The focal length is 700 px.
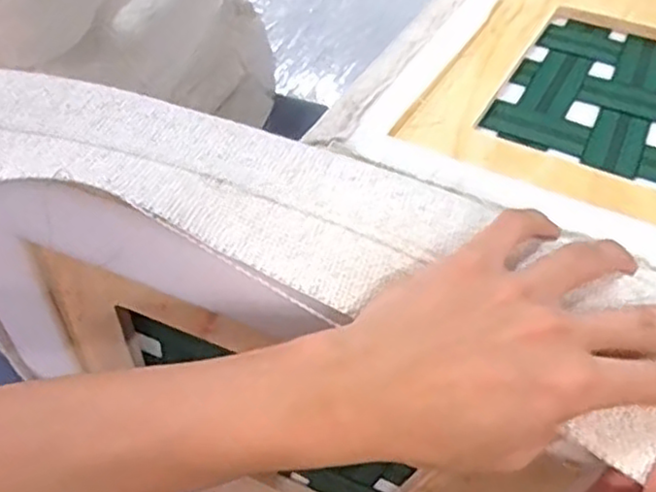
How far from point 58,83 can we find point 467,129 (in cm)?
38.8

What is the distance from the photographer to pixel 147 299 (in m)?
0.45

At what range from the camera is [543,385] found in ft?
1.02

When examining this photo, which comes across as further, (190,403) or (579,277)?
(579,277)

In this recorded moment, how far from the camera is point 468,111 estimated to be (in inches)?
26.87

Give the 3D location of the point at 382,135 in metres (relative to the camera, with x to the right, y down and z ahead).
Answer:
(0.048, -0.101, 0.641)

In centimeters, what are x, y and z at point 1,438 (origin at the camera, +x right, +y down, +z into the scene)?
(-14.3, 8.4, 29.4)

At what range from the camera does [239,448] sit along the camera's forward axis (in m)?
0.30

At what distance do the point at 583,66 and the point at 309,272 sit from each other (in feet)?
1.72

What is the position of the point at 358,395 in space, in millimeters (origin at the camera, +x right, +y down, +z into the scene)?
(11, 62, 304)

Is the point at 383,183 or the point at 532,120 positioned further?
the point at 532,120

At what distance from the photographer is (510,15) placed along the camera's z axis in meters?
0.78

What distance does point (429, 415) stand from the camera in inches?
12.16

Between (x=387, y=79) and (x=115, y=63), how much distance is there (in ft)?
0.87

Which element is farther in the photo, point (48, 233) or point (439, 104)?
point (439, 104)

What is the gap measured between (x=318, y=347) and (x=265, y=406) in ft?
0.12

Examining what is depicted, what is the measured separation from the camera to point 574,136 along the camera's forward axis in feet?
2.29

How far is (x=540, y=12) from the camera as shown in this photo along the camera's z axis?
31.15 inches

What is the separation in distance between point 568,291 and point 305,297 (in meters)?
0.12

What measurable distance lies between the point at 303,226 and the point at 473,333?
0.319 ft

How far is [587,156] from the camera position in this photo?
679 mm

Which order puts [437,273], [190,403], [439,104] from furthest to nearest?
[439,104], [437,273], [190,403]

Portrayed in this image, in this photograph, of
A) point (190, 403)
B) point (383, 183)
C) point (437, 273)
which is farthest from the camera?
point (383, 183)
